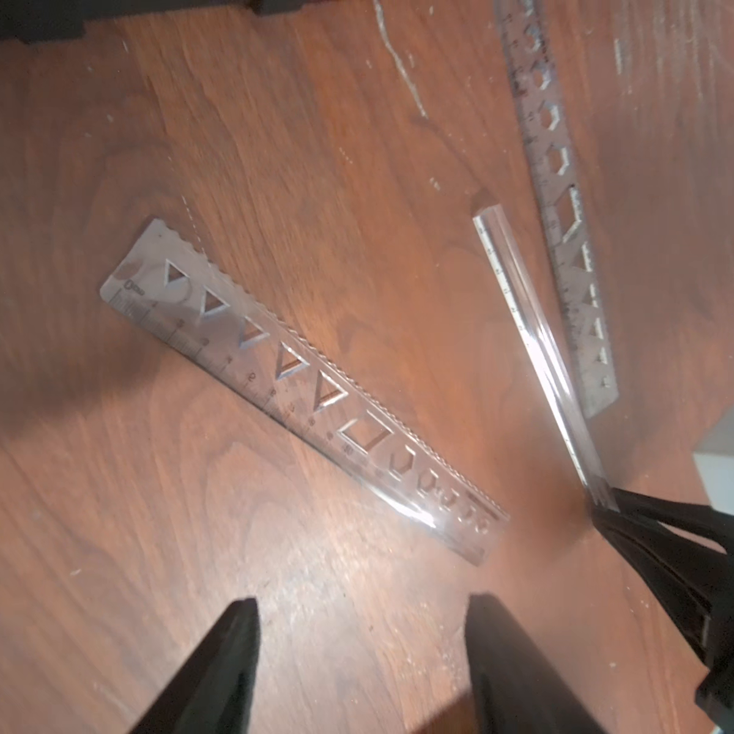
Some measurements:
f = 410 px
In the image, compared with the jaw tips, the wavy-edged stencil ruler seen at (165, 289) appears higher.
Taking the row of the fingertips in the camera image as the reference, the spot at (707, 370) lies above it.
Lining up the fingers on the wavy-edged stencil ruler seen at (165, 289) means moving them 7 cm left and 5 cm up.
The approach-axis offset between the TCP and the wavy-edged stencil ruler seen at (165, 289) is 8 cm.
